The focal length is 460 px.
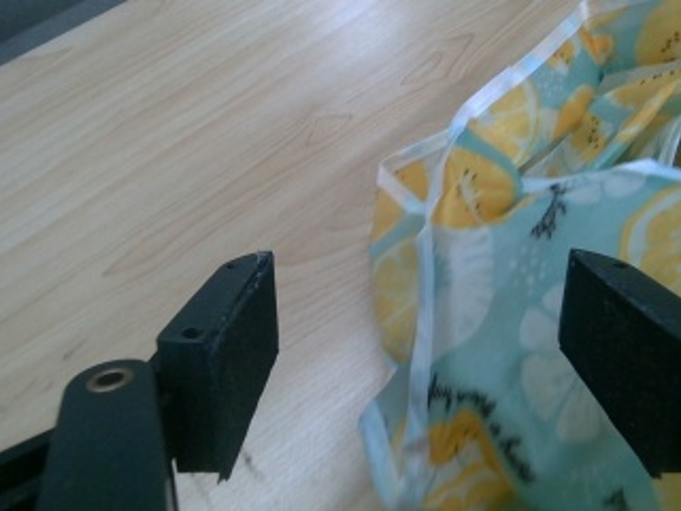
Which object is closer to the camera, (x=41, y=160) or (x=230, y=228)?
(x=230, y=228)

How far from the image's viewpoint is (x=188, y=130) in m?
0.276

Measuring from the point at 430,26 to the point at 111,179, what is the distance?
0.705 feet

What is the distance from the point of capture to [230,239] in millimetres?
242

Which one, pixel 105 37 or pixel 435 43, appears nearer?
pixel 435 43

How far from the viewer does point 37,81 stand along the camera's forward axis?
306 millimetres

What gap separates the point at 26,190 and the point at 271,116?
0.468 ft

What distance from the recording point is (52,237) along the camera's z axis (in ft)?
0.833

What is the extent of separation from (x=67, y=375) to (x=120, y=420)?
0.192 meters

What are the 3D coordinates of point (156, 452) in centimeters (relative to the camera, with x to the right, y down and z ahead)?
(-2.1, 2.2, 5.4)

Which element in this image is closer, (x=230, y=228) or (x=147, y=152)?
(x=230, y=228)

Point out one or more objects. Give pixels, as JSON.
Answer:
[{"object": "bag", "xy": [501, 297]}]

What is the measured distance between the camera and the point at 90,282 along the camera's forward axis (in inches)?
9.44

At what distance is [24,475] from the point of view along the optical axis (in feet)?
0.203

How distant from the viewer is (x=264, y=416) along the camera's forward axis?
7.95 inches

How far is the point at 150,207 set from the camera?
25.5cm

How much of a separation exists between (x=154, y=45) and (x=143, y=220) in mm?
133

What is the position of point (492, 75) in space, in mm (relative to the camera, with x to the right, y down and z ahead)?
(91, -108, 270)
